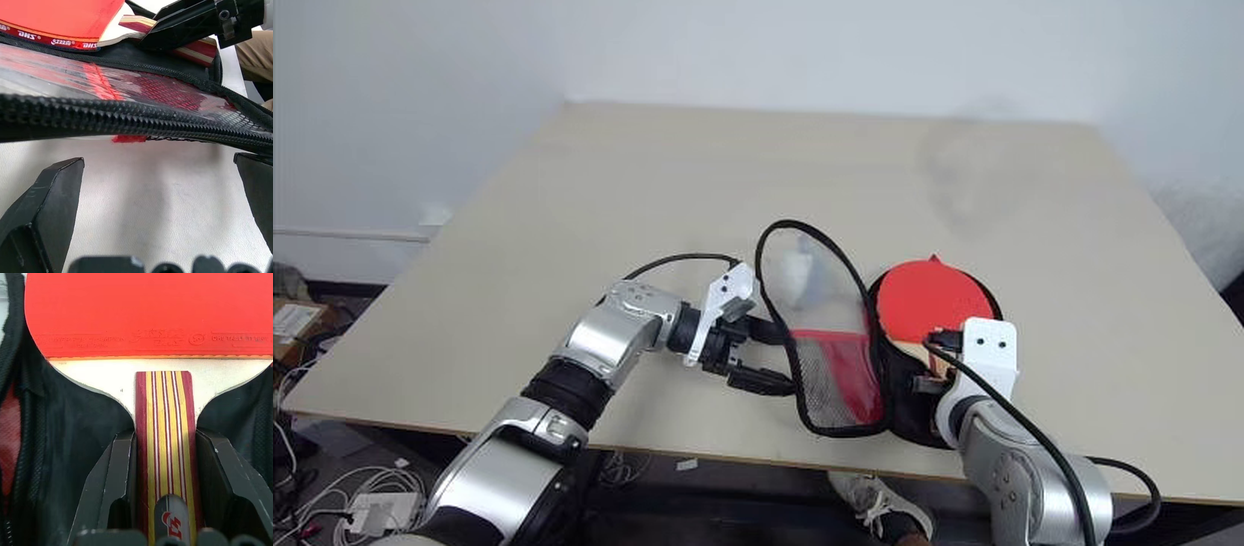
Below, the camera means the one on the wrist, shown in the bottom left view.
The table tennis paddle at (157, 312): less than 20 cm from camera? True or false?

True.

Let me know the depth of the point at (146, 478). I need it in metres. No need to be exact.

The camera is 0.08 m from the point at (146, 478).

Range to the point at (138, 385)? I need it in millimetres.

About 97 mm.

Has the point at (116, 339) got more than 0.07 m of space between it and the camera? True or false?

True.

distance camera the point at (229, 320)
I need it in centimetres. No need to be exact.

About 11 cm.

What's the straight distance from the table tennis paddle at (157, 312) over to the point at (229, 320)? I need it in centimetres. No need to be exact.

About 3 cm, straight-line.

